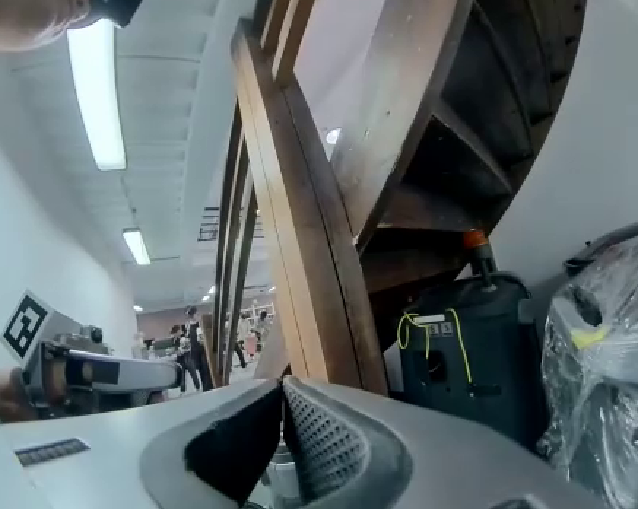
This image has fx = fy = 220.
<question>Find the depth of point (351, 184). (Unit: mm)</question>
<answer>approx. 525 millimetres</answer>
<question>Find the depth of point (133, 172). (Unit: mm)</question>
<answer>approx. 1664 millimetres</answer>
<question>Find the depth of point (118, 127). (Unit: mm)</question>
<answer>approx. 957 millimetres</answer>
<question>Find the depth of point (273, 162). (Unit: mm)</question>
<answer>approx. 496 millimetres</answer>
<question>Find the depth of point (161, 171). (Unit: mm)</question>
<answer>approx. 1795 millimetres</answer>
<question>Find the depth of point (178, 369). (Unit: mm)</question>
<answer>approx. 165 millimetres</answer>
